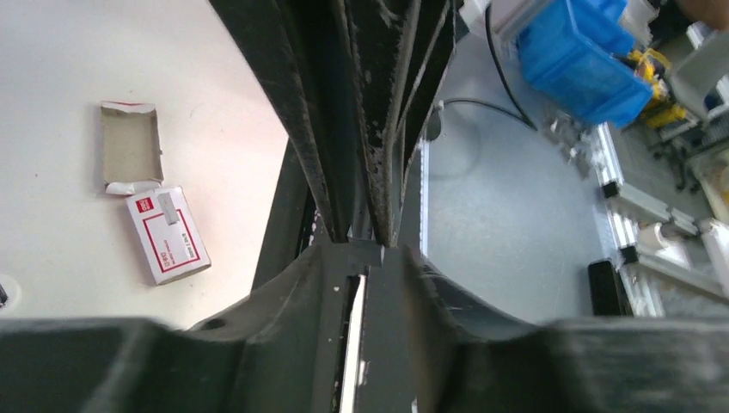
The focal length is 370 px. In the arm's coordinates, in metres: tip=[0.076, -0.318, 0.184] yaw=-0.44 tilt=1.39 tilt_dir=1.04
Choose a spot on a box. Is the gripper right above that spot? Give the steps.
Box: at (175, 253)
Where the gripper would land: (362, 252)
Error right in the picture ≈ -0.070 m
Error up in the picture ≈ 0.042 m
Picture right, in the arm's axes = (cos(yaw), sin(yaw)) = (cos(-0.44), sin(-0.44)) = (0.905, -0.426)
Picture up, in the arm's axes = (-sin(yaw), cos(yaw)) = (0.426, 0.905)
Move = error right × picture right + error up × picture up = -0.070 × (0.905, -0.426) + 0.042 × (0.426, 0.905) = (-0.045, 0.068) m
Goal = tip + move = (0.076, -0.318) + (-0.045, 0.068) = (0.031, -0.250) m
Length of the move = √((-0.045)² + 0.068²) = 0.082 m
Lined up (within 0.02 m)? 0.082 ≥ 0.02, so no
